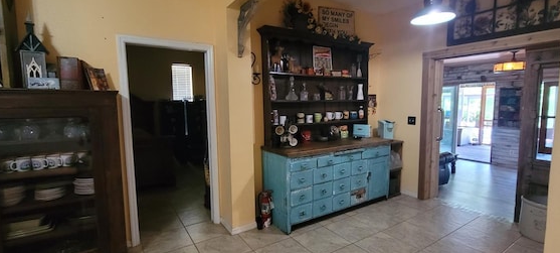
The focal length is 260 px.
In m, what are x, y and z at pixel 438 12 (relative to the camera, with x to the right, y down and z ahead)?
(1.35, -0.96, 2.22)

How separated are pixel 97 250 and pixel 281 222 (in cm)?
164

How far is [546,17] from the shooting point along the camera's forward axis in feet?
8.38

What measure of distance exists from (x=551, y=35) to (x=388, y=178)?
2.23 meters

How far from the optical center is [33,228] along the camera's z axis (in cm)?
202

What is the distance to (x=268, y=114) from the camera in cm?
297

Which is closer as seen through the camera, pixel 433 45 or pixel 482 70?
pixel 433 45

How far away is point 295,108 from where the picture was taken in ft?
10.9

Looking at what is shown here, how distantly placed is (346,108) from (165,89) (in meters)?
3.86

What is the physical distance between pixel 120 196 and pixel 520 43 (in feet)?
13.5

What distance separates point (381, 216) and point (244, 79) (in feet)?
7.43

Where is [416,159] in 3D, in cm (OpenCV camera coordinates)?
(193, 47, 370)

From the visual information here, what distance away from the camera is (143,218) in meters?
3.16

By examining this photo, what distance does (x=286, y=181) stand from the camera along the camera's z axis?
2.68 metres

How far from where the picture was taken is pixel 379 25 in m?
4.00

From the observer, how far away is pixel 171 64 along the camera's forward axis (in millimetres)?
5650

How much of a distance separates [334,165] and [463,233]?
148 centimetres

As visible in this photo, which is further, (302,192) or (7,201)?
(302,192)

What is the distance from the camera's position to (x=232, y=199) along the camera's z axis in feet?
8.92

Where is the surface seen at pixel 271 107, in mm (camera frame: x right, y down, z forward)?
(-95, -225, 3088)

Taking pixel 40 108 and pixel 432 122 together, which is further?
pixel 432 122

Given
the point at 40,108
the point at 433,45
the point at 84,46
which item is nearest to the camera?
the point at 40,108

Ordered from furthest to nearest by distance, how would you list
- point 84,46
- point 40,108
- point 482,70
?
point 482,70 > point 84,46 > point 40,108
